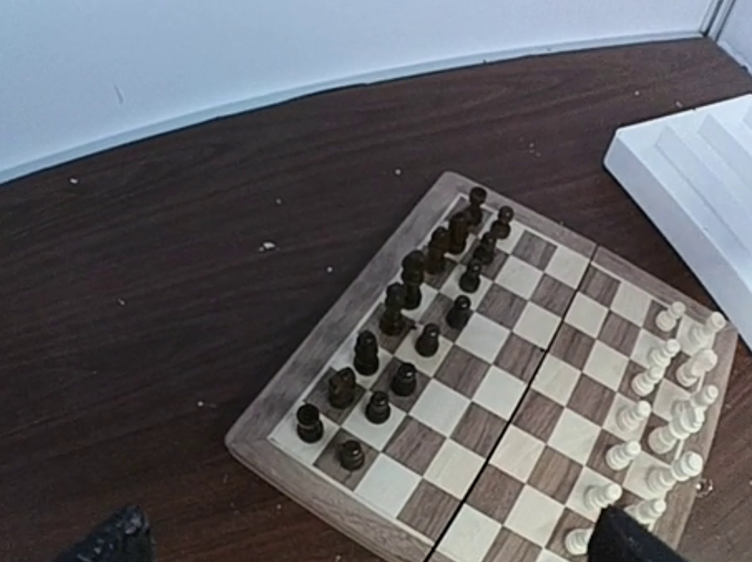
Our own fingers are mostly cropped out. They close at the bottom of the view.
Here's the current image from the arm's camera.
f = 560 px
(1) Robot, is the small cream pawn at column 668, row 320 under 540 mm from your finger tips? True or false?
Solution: true
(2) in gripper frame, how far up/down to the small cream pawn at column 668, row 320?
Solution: down 116 mm
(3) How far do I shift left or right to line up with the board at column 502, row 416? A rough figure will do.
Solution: right 84 mm
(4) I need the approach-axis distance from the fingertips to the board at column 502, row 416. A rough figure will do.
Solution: about 208 mm
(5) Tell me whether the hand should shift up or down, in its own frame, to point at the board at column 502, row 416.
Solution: down
